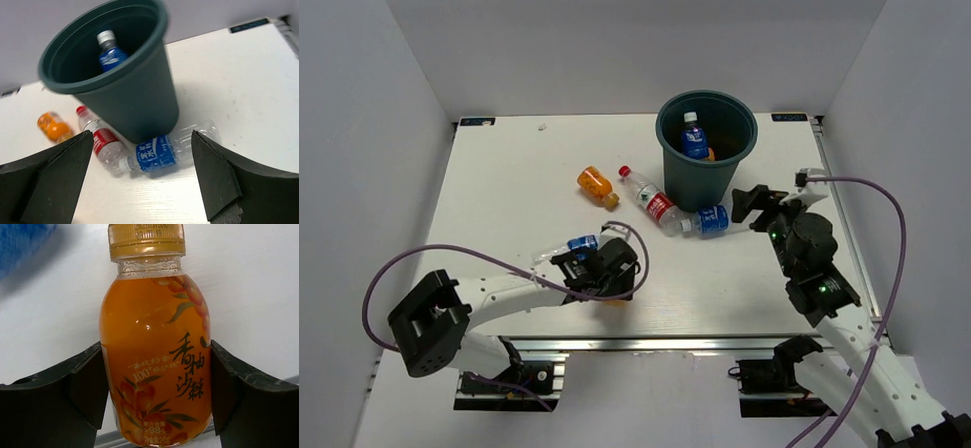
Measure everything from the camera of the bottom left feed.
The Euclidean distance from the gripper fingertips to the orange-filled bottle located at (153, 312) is 5.3 centimetres.
